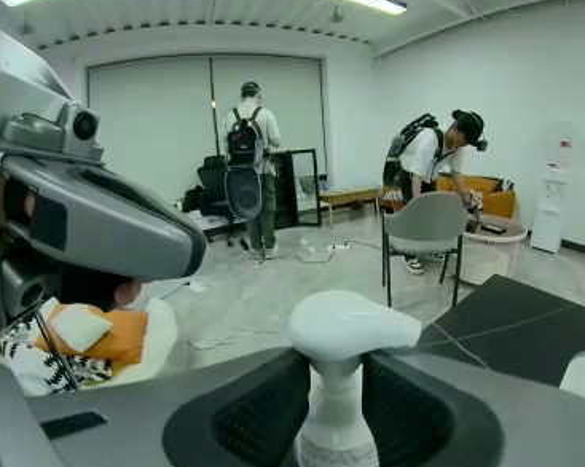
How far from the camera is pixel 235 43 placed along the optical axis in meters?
2.897

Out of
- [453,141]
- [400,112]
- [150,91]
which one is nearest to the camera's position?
[453,141]

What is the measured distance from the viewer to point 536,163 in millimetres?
1842

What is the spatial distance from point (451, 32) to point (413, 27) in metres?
0.615

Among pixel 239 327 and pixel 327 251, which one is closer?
pixel 239 327

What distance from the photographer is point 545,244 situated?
5.562 feet

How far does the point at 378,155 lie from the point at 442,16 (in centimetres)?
253.5

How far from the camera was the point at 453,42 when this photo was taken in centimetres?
231.1

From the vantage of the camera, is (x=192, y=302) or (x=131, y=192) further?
(x=192, y=302)

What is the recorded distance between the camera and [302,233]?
3.098 metres

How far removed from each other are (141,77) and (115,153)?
1106 millimetres

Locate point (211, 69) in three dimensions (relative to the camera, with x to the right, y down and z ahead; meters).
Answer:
(-1.262, -2.371, 3.103)

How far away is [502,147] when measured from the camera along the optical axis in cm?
217.5

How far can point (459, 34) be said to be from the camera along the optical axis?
2185mm

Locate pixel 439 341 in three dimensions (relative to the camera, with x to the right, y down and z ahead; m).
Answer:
(0.189, 0.147, 0.267)

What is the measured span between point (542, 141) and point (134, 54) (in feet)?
16.885

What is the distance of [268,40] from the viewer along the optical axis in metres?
3.008

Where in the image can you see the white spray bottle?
(341, 448)
